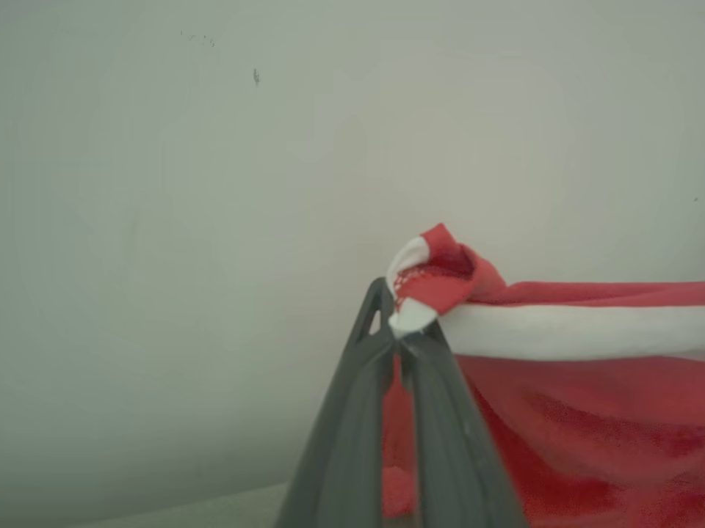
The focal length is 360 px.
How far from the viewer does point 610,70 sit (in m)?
0.344

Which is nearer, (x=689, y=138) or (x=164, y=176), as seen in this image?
(x=164, y=176)

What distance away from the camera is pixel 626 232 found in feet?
1.424

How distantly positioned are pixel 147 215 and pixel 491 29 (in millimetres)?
315

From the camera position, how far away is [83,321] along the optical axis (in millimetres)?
290

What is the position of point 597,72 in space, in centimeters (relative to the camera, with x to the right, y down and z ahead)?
(24.7, -19.4, 34.0)

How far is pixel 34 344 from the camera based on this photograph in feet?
0.938

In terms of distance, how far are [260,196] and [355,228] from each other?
0.282 ft

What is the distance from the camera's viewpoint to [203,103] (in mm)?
260

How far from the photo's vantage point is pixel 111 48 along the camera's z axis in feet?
0.773

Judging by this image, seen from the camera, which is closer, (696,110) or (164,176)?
(164,176)

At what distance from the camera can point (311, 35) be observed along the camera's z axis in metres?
0.263

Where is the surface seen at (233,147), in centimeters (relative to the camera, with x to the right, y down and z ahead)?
(-8.7, -8.7, 27.5)

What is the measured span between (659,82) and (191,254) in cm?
51.5

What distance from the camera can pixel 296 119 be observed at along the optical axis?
280 millimetres

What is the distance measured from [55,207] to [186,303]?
110mm

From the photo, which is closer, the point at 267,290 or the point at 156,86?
the point at 156,86

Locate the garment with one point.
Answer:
[645,389]
